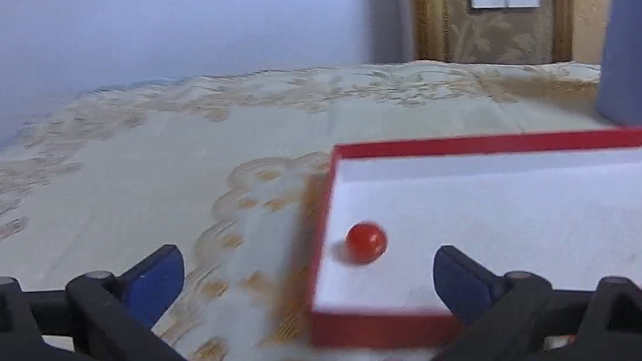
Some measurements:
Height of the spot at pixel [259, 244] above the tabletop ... 0.0 inches
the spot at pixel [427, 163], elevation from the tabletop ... 0.6 inches
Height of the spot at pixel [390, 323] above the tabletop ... 1.1 inches
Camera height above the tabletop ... 7.6 inches
